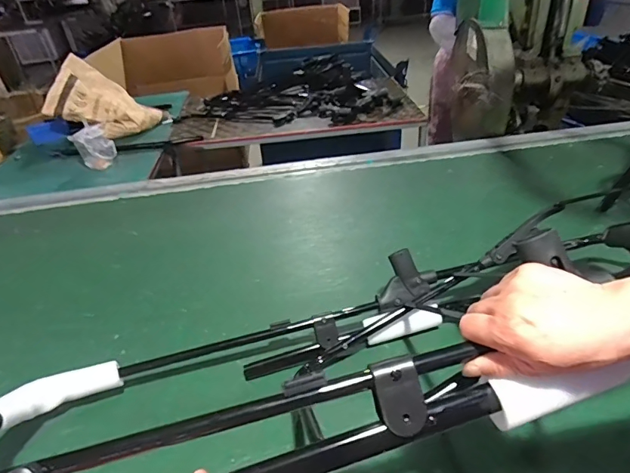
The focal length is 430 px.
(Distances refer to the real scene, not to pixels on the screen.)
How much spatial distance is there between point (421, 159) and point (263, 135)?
57.0 cm

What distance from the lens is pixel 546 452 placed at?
1.769 feet

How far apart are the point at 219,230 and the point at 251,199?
131 millimetres

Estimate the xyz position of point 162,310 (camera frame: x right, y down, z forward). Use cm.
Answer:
(-29.1, 14.2, 82.2)

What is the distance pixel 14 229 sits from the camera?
109.0 cm

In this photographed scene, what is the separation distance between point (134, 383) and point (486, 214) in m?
0.816

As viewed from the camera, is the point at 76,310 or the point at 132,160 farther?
the point at 132,160

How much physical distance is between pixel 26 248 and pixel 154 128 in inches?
29.68

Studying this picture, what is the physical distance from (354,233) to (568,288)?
658mm

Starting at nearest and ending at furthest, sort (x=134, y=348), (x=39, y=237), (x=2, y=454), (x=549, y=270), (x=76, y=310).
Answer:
(x=549, y=270) → (x=2, y=454) → (x=134, y=348) → (x=76, y=310) → (x=39, y=237)

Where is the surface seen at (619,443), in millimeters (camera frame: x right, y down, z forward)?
(386, 262, 547)

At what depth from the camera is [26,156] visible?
4.883 feet

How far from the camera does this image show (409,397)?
339mm

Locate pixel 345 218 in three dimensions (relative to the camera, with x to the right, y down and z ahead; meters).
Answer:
(0.073, -0.042, 1.032)

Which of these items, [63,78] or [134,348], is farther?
[63,78]

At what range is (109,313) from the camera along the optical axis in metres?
0.824

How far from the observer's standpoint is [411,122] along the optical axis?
1572mm

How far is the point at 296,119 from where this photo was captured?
61.61 inches

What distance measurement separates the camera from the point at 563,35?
1.392 m

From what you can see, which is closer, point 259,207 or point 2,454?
point 2,454

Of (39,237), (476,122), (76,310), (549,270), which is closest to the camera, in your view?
(549,270)

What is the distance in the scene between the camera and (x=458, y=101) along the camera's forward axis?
1576 mm

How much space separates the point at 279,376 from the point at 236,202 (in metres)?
0.541
